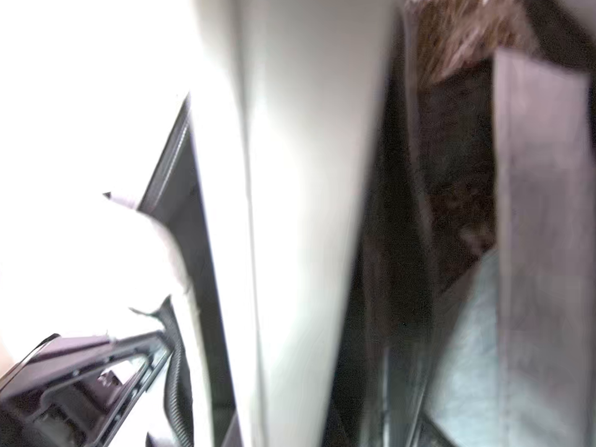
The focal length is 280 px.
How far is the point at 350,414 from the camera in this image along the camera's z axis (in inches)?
5.75

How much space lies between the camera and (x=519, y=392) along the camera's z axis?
0.090 meters

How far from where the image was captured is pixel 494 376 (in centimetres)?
9.5

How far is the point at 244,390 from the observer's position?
69mm

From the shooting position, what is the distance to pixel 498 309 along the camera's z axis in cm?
9.5

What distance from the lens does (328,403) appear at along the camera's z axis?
2.89 inches

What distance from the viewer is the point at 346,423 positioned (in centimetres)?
14.4

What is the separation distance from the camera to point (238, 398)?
7.1 centimetres
